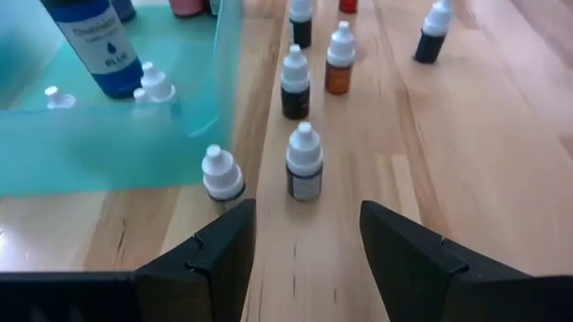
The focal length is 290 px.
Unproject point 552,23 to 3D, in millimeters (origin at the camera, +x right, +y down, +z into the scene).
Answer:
(235, -121, 258)

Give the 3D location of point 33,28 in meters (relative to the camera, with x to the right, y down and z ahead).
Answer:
(-0.221, -0.116, 0.256)

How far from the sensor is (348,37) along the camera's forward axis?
18.2cm

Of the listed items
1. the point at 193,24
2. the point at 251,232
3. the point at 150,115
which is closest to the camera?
the point at 251,232

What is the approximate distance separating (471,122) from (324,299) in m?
0.149

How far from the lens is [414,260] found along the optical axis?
71 millimetres

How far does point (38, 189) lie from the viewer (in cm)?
16.5

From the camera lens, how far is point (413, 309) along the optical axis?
0.236 ft

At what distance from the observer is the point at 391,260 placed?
0.269ft

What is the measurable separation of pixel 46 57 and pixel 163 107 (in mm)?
227

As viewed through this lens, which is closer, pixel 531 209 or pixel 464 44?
pixel 531 209

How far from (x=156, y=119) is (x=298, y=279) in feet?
0.306

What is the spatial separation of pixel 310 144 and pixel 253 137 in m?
0.069

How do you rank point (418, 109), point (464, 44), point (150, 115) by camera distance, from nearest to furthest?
point (150, 115), point (418, 109), point (464, 44)

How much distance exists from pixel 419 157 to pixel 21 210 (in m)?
0.229

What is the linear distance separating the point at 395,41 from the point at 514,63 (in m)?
0.092

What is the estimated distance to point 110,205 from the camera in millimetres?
162

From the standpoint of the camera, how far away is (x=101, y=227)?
15.4cm

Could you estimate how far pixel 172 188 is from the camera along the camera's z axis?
0.167 metres

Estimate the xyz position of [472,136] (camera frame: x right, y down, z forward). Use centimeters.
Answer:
(11.7, -1.6, 18.3)

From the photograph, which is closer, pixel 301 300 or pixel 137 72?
pixel 301 300

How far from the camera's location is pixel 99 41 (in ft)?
0.605

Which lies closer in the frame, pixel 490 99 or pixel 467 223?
pixel 467 223
